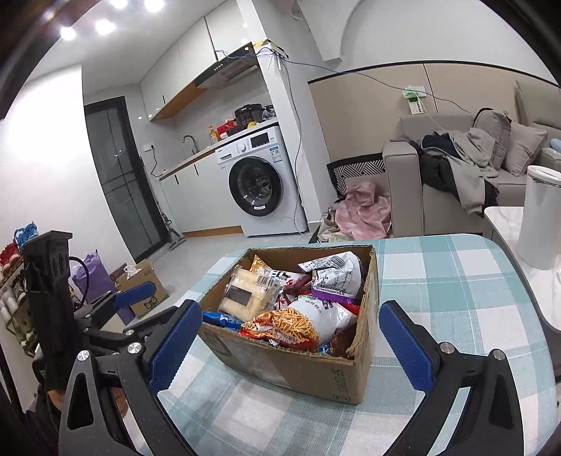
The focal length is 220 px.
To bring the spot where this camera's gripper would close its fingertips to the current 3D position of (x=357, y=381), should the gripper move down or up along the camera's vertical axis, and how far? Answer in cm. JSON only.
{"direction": "down", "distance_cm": 7.3}

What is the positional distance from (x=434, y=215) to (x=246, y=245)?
4.935ft

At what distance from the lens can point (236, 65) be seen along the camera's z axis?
148.9 cm

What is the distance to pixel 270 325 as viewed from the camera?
0.177 m

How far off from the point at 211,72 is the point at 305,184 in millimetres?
1482

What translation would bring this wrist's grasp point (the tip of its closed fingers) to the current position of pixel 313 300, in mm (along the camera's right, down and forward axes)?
(19, 15, 57)

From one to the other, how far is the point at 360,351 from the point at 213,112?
2.760m

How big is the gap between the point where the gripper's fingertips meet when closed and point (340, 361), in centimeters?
5.6

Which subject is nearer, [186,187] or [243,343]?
[243,343]

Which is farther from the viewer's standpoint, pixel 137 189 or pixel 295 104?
pixel 137 189

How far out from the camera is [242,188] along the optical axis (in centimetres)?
175.7

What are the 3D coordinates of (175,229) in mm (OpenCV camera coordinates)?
(-1585, -176, 2646)

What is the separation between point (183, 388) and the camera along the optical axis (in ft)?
0.760

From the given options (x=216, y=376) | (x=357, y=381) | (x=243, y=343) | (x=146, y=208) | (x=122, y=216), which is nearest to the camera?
(x=357, y=381)

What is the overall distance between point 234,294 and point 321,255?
0.395 ft

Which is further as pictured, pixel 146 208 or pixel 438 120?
pixel 146 208

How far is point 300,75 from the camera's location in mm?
1440

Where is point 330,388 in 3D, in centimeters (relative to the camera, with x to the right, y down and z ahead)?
(3.5, 13.0, 15.8)

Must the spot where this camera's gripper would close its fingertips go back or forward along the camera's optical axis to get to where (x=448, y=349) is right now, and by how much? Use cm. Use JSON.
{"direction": "back", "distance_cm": 7.1}

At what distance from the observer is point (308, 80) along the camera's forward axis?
1.575m

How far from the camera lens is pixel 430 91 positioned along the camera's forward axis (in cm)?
118.6

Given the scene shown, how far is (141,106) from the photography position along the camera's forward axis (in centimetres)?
186.7

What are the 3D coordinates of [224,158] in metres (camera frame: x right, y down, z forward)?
(-0.558, -0.704, 1.648)

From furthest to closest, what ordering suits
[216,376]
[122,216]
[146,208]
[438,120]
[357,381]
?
1. [146,208]
2. [122,216]
3. [438,120]
4. [216,376]
5. [357,381]

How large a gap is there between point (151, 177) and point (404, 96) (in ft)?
9.566

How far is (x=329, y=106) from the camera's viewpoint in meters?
1.649

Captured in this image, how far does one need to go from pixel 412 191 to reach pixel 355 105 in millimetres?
1078
